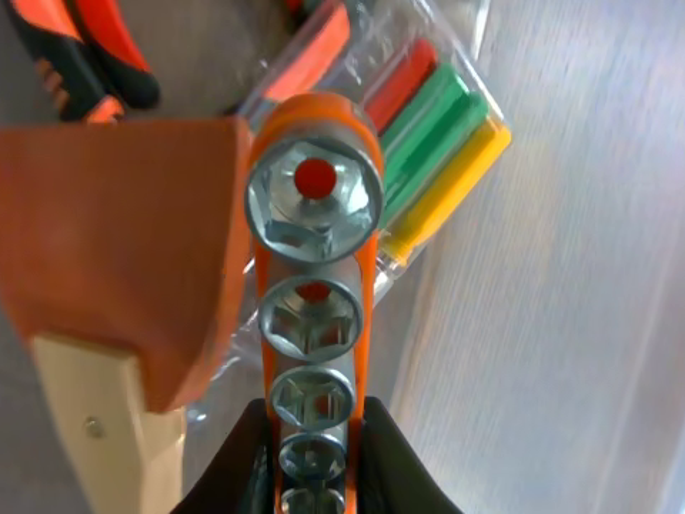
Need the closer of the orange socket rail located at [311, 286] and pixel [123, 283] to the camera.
I'd say the orange socket rail located at [311, 286].

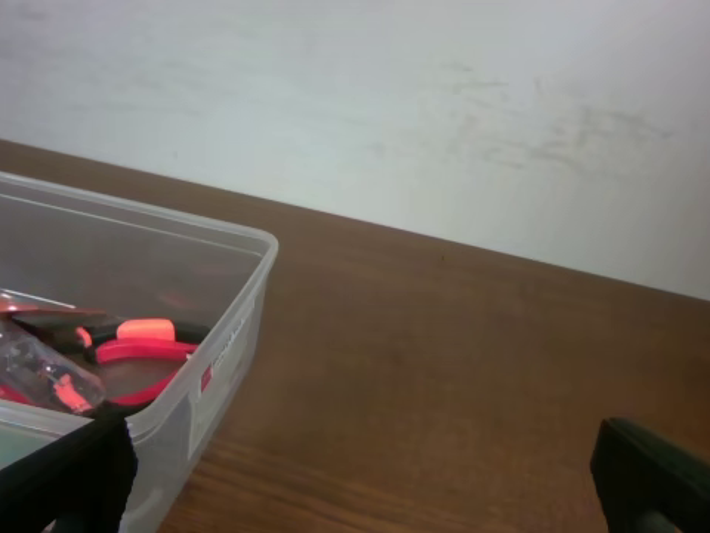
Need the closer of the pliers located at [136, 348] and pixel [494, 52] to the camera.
I'd say the pliers located at [136, 348].

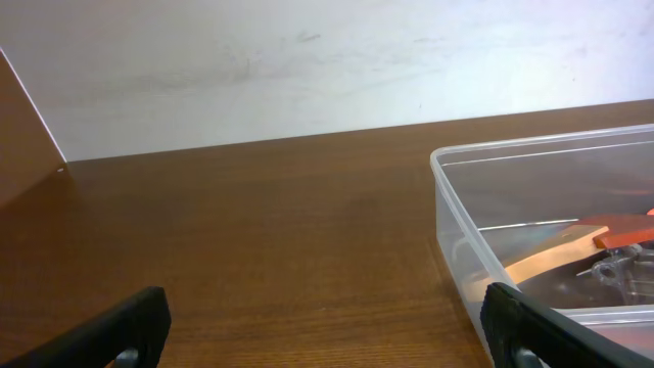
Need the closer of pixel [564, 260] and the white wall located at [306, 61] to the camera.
I'd say pixel [564, 260].

